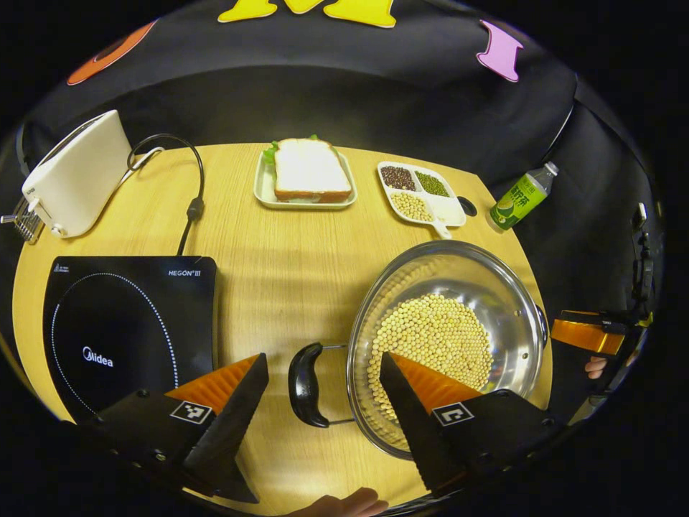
Depth-wise, the spot at pixel 410,197 exceeds the spot at pixel 227,276 by 132 millimetres.
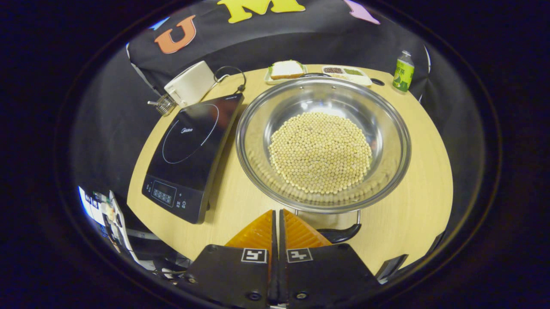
Depth-wise, the spot at pixel 240,149 exceeds the spot at pixel 269,228 by 106 millimetres.
